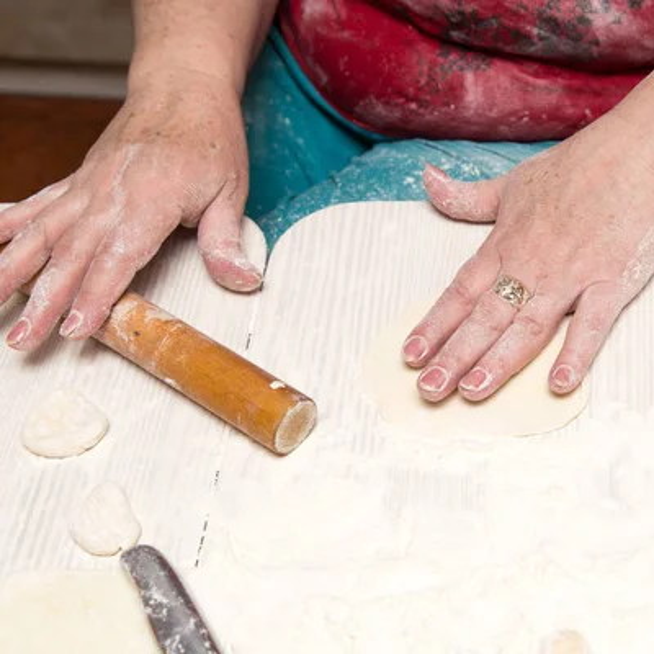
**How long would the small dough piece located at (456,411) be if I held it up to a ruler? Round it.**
About 12 cm, I think.

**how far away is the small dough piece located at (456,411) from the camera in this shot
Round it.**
It's about 89 cm away.

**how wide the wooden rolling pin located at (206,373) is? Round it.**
Somewhere near 3 cm.

